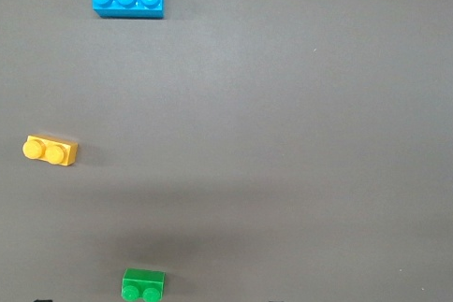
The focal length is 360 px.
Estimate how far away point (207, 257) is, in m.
0.59
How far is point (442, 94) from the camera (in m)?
0.54
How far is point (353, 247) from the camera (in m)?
0.59
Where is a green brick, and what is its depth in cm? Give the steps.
Position in the image: (142, 283)
Edges: (121, 284), (163, 287)
Span in the image = sqrt((163 - 121)^2 + (287 - 284)^2) = 42 px
Actual span: about 6.4 cm
Distance = focal length * actual span / span in the image = 360 * 6.4 / 42 = 54.9 cm
